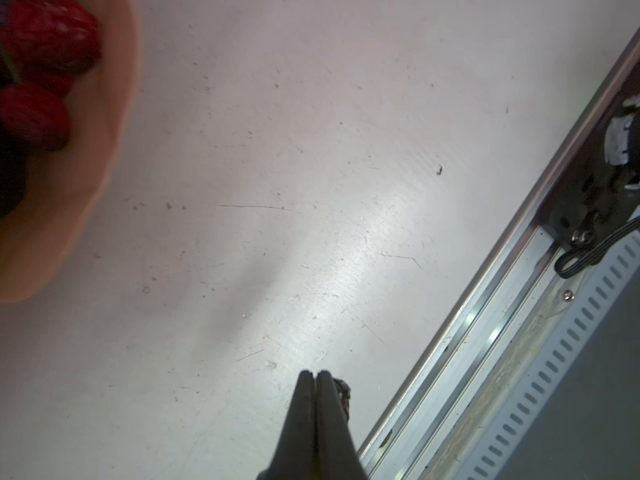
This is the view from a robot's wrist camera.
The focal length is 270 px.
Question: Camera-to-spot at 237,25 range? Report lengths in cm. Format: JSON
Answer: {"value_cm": 16.9}

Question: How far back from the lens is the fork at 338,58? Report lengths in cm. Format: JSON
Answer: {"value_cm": null}

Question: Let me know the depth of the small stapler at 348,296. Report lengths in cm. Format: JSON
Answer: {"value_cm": null}

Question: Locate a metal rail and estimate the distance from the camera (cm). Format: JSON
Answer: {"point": [487, 333], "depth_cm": 23.7}

